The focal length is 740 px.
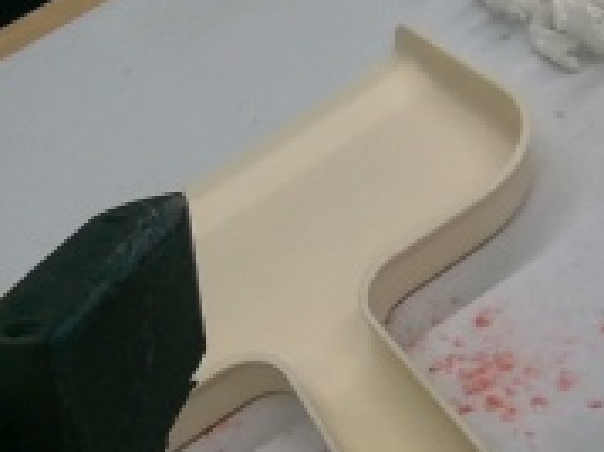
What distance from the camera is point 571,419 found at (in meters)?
0.156

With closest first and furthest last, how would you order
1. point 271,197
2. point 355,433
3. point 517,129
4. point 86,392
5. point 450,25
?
point 86,392 < point 355,433 < point 517,129 < point 271,197 < point 450,25

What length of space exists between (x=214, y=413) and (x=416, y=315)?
0.191 feet

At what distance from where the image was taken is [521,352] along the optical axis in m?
0.173

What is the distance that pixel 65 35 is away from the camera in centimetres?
40.3

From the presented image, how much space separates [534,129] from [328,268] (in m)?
0.079

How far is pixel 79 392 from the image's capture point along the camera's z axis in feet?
0.254

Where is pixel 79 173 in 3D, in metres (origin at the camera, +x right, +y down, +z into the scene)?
(-0.085, -0.020, 0.306)

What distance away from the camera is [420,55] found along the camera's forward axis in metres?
0.253

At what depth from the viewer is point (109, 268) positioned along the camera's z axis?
0.293 ft

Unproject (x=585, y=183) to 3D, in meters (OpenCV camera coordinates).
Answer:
(0.081, -0.012, 0.203)

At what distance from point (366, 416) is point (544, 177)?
9.0 cm

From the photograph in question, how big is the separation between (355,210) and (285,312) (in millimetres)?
41

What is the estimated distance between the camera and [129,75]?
347mm

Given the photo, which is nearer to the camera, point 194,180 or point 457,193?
point 457,193

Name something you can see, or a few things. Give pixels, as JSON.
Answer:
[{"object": "dustpan", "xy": [379, 237]}]

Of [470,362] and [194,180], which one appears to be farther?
[194,180]

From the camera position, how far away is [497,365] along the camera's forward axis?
0.568 feet
